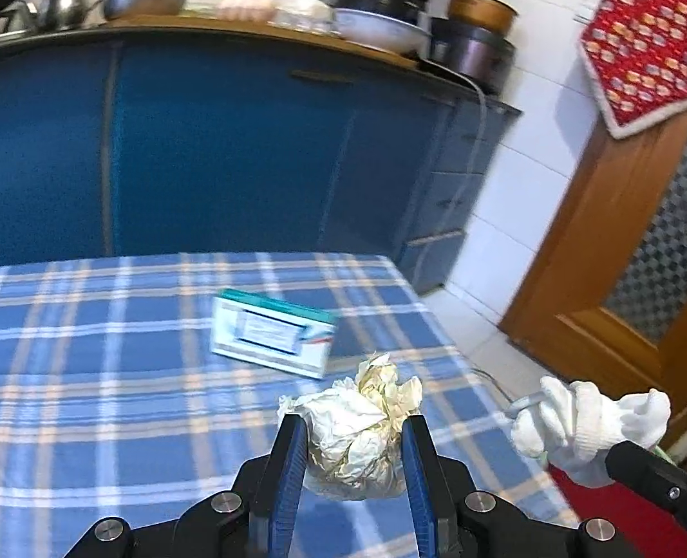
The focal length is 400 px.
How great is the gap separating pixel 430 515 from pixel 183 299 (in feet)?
1.06

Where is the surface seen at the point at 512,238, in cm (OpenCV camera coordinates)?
(61.1, -15.9, 135.5)

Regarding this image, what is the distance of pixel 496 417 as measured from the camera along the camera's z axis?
0.999ft

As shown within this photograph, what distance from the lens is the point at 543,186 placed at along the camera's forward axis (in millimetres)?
1224

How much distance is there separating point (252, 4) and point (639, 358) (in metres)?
1.44

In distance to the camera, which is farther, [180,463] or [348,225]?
[348,225]

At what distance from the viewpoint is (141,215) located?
562mm

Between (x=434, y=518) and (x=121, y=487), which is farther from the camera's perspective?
(x=121, y=487)

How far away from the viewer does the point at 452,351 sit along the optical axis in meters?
0.37

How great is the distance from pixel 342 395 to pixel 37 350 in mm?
281

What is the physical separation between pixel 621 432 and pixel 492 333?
1.37m

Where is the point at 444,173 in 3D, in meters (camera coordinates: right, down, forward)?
(0.297, -0.320, 1.133)

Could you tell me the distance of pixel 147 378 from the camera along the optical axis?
0.26 meters

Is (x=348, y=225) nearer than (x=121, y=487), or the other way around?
(x=121, y=487)

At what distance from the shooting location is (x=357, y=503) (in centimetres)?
21.7

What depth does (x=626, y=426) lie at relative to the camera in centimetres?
13.5

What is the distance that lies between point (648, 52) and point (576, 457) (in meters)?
1.24

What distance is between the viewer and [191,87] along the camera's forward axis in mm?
504

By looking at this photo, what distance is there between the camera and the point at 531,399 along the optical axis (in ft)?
0.50

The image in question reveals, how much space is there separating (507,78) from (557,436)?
128.7cm

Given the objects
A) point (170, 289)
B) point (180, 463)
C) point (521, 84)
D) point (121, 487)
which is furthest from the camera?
point (521, 84)

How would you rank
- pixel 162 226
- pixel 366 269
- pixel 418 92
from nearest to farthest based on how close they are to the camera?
pixel 366 269, pixel 162 226, pixel 418 92

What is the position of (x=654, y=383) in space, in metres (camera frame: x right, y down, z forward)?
(1.059, 0.323, 1.012)
